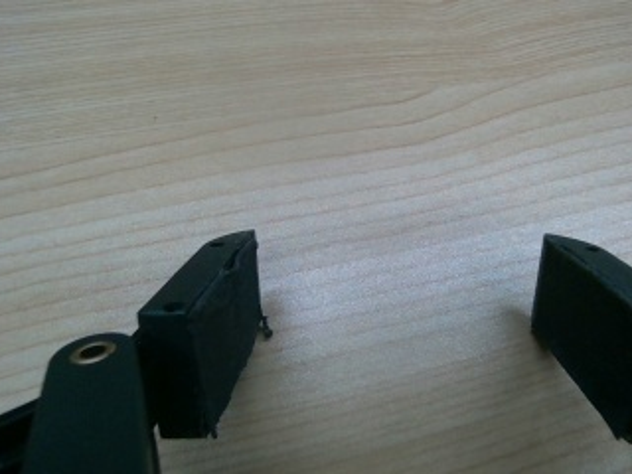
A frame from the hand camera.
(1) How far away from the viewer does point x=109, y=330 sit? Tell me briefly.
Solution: 10.9 cm, roughly.
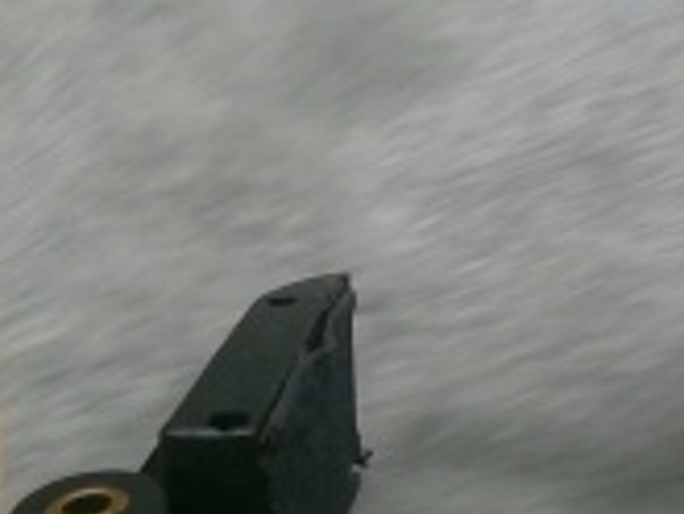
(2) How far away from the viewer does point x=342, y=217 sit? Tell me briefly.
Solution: 14.7 cm, roughly.
